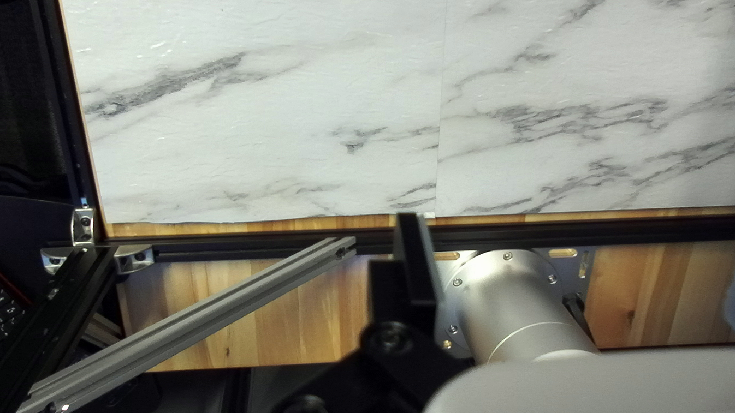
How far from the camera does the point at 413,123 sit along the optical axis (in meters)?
0.52

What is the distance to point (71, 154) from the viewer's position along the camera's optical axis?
0.50 metres

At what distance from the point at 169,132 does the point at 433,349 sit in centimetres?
44.4

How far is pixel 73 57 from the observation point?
46.3 centimetres

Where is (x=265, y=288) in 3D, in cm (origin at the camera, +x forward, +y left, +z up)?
(45.5, 8.2, -6.5)

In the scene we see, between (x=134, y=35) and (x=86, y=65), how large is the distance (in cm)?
4.8

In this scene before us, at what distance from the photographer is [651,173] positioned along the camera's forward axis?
56.2 centimetres

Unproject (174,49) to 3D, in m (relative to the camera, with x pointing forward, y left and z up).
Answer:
(0.469, 0.158, 0.128)

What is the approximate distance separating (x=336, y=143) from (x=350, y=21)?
0.341 feet

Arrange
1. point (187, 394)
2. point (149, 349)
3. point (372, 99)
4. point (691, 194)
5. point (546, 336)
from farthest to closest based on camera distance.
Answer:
1. point (187, 394)
2. point (691, 194)
3. point (372, 99)
4. point (546, 336)
5. point (149, 349)

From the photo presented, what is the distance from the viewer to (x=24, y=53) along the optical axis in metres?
1.29

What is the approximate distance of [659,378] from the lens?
0.07 metres

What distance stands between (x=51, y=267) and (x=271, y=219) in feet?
0.65

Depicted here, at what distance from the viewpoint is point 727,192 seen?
57.8cm

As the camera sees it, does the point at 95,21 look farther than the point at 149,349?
Yes

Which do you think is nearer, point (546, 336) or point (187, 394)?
point (546, 336)

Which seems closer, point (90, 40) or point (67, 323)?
point (67, 323)

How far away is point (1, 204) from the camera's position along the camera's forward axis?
0.69 metres

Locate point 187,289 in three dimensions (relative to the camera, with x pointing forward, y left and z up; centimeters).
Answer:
(56.2, 17.8, -8.2)

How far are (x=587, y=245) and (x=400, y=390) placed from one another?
527 mm

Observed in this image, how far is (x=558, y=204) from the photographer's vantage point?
0.56 metres

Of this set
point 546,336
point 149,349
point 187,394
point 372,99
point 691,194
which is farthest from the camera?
point 187,394

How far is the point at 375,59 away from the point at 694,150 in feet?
1.04
